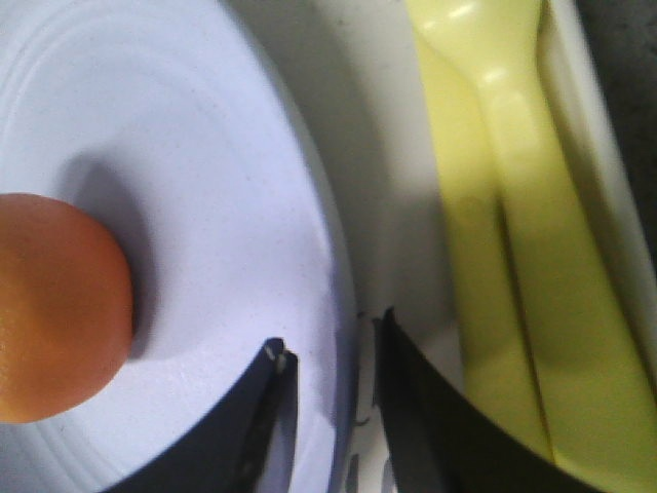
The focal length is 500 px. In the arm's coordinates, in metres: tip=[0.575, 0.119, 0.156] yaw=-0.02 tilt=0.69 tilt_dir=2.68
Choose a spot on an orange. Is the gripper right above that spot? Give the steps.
Orange: pixel (65, 272)
Where the gripper would land: (357, 363)
Error right in the image ≈ -0.078 m
Error up in the image ≈ 0.020 m
Image right, in the arm's axes = (cos(yaw), sin(yaw)) = (cos(-0.02), sin(-0.02)) = (1.000, -0.020)
Image up, in the arm's axes = (-sin(yaw), cos(yaw)) = (0.020, 1.000)
Move = error right * image right + error up * image up = -0.078 * (1.000, -0.020) + 0.020 * (0.020, 1.000) = (-0.078, 0.022) m
New position = tip + move = (0.575, 0.119) + (-0.078, 0.022) = (0.497, 0.141) m
Length of the move = sqrt((-0.078)^2 + 0.022^2) = 0.081 m
Lined up (within 0.02 m)? 0.081 >= 0.02, so no
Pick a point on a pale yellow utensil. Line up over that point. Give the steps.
Pale yellow utensil: pixel (596, 394)
Where the gripper would land: (357, 363)
Error right in the image ≈ 0.050 m
Error up in the image ≈ 0.001 m
Image right, in the arm's axes = (cos(yaw), sin(yaw)) = (cos(-0.02), sin(-0.02)) = (1.000, -0.020)
Image up, in the arm's axes = (-sin(yaw), cos(yaw)) = (0.020, 1.000)
Move = error right * image right + error up * image up = 0.050 * (1.000, -0.020) + 0.001 * (0.020, 1.000) = (0.050, 0.000) m
New position = tip + move = (0.575, 0.119) + (0.050, 0.000) = (0.625, 0.119) m
Length of the move = sqrt(0.050^2 + 0.000^2) = 0.050 m
Lined up already (within 0.02 m)? 0.050 >= 0.02, so no
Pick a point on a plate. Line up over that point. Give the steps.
Plate: pixel (147, 113)
Where the gripper would land: (357, 363)
Error right in the image ≈ -0.077 m
Error up in the image ≈ 0.067 m
Image right, in the arm's axes = (cos(yaw), sin(yaw)) = (cos(-0.02), sin(-0.02)) = (1.000, -0.020)
Image up, in the arm's axes = (-sin(yaw), cos(yaw)) = (0.020, 1.000)
Move = error right * image right + error up * image up = -0.077 * (1.000, -0.020) + 0.067 * (0.020, 1.000) = (-0.076, 0.069) m
New position = tip + move = (0.575, 0.119) + (-0.076, 0.069) = (0.499, 0.188) m
Length of the move = sqrt((-0.076)^2 + 0.069^2) = 0.103 m
Lined up already (within 0.02 m)? 0.103 >= 0.02, so no
